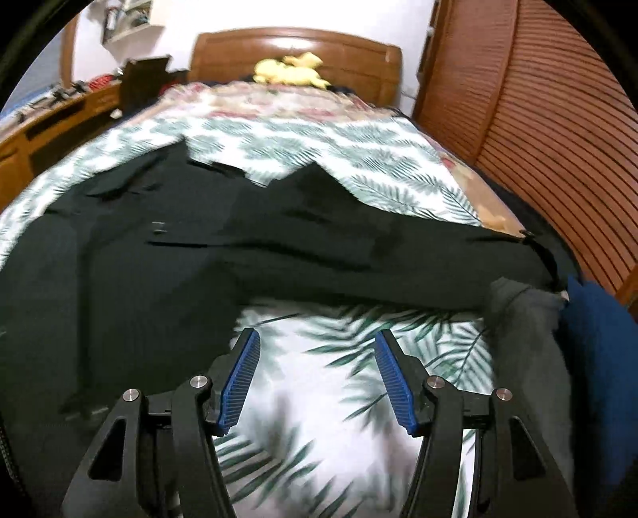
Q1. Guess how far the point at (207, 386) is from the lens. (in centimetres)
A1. About 7.2cm from the camera.

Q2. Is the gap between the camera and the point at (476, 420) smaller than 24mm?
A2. nope

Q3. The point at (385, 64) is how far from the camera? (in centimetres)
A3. The depth is 127.3cm.

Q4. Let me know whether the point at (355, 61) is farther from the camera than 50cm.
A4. yep

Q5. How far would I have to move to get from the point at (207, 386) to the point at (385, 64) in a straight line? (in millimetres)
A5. They're about 1981mm apart.

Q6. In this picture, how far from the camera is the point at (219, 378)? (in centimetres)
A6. 7.9cm or so.

